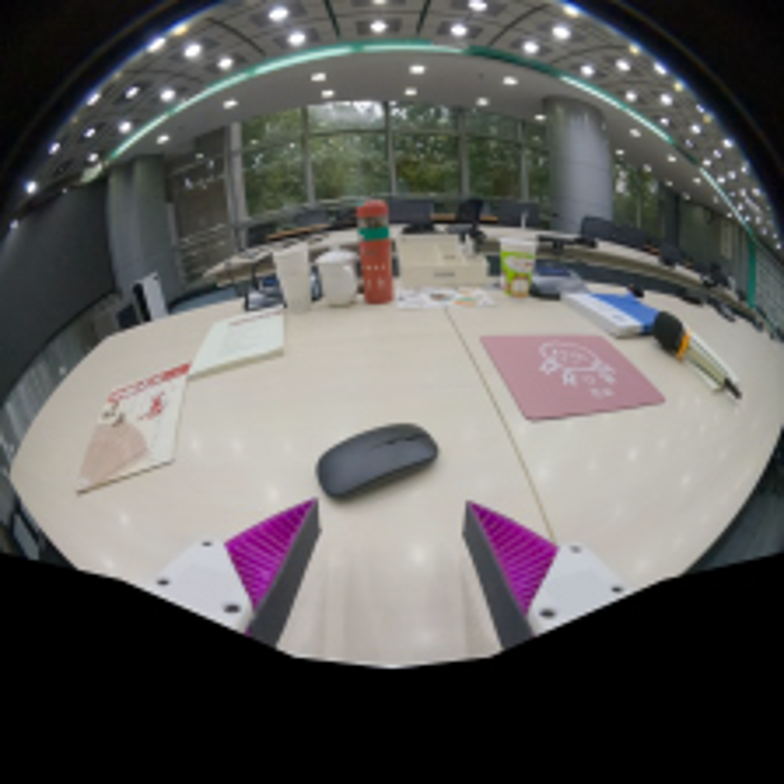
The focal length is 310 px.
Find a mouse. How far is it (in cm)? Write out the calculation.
Position in the image: (376, 460)
Endpoints: (318, 481), (429, 436)
Size in the image = √((429 - 318)² + (481 - 436)²) = 120 px
Actual size ≈ 10.8 cm
Distance from the camera = focal length × actual size / size in the image = 310 × 10.8 / 120 = 27.9 cm
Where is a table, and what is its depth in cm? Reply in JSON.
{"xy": [351, 379], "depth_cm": 40.5}
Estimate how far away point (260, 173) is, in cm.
383.9
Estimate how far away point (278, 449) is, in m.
0.304
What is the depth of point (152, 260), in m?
3.308
